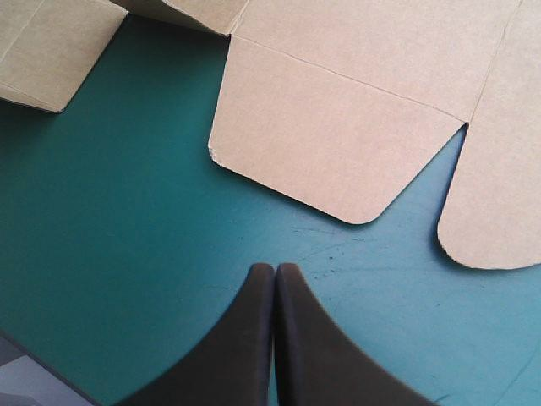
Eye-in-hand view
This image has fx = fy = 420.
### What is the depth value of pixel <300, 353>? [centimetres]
Maybe 7.5cm.

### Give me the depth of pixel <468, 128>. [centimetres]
About 27.7cm.

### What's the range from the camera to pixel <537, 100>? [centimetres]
Pixel <537, 100> sits about 28.1cm away.

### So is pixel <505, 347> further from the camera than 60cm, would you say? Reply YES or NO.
NO

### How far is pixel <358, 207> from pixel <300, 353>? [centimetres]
About 20.4cm, straight-line.

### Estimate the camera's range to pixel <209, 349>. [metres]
Depth: 0.076m.

